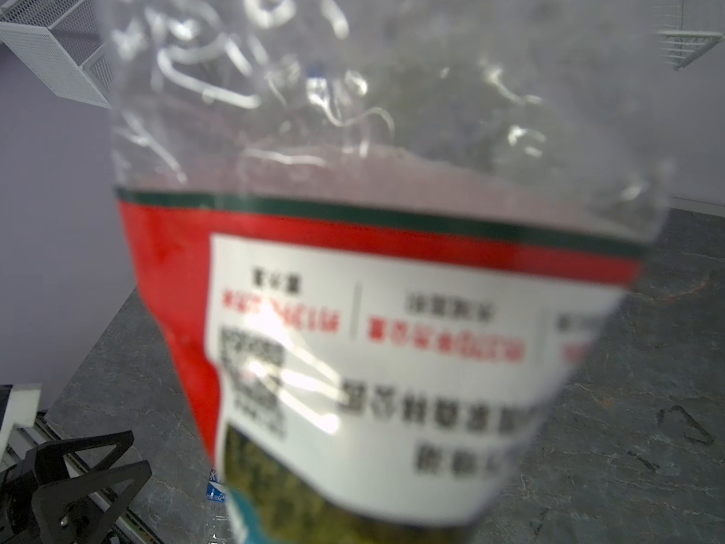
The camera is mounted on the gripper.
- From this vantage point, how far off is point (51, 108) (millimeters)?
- 450 mm
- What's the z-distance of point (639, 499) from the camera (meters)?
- 0.384 m
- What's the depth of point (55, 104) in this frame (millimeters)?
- 453 mm
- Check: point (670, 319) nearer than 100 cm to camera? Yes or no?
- Yes
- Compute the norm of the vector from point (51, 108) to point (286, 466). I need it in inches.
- 26.2 in
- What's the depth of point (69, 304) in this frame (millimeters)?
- 535 mm
